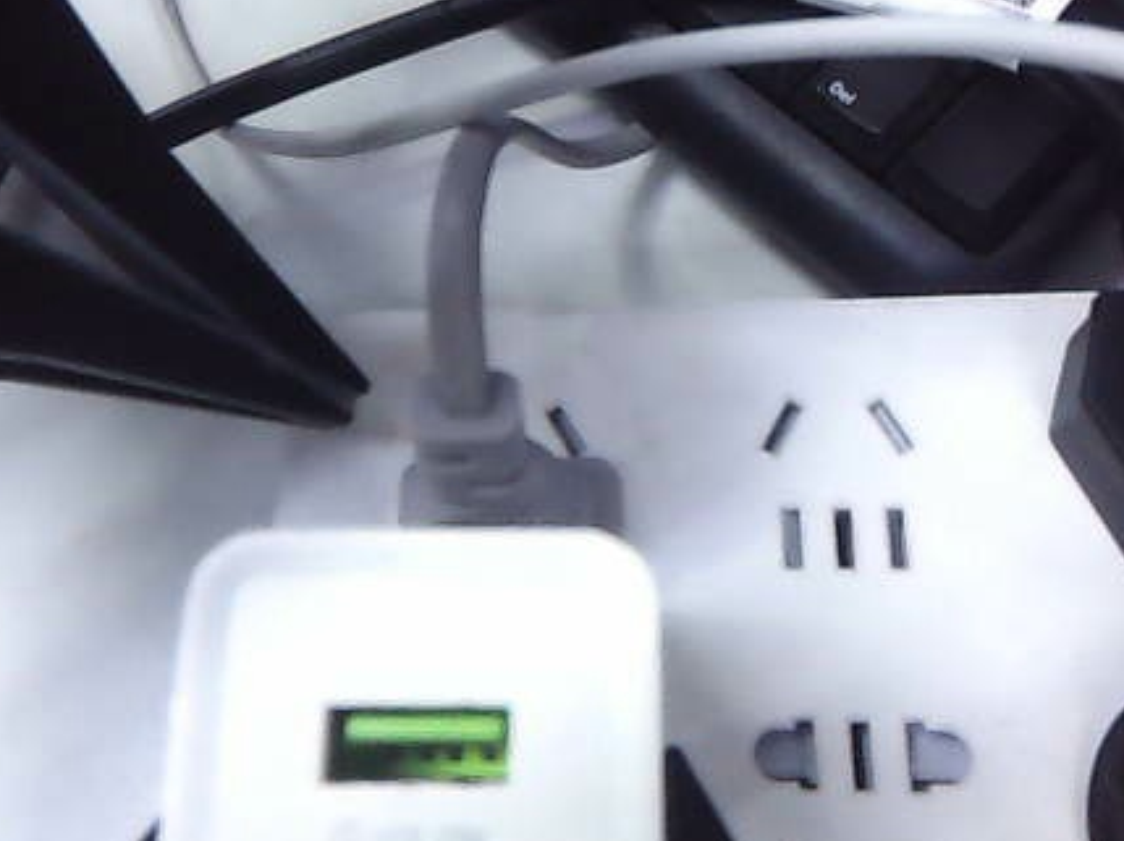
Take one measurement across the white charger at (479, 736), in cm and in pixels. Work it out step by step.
Physical span ≈ 3.2 cm
Edge pixels: (171, 736), (658, 736)
Span in the image = 658 − 171 = 487 px
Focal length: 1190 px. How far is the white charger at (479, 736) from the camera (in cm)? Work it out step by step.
Distance from the camera = focal length × physical span / span in the image = 1190 × 3.2 / 487 = 7.8 cm
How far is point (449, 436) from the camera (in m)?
0.115
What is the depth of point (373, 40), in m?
0.200
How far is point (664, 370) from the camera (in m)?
0.160
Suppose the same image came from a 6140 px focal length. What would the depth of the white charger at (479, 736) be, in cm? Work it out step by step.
Distance from the camera = focal length × physical span / span in the image = 6140 × 3.2 / 487 = 40.3 cm
